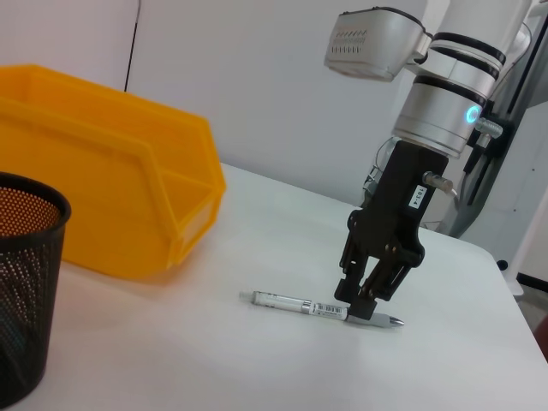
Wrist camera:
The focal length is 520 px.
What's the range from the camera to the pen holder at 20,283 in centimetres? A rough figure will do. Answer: Roughly 26 cm
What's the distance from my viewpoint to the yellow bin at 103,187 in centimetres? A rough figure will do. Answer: Roughly 38 cm
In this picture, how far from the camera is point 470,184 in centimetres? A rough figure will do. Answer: Roughly 192 cm
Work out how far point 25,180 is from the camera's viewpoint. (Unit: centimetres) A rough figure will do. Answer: Roughly 30 cm
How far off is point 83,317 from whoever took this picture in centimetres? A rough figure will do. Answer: Roughly 36 cm
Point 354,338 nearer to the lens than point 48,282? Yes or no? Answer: No
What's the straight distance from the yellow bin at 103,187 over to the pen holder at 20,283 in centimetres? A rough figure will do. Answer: Roughly 14 cm
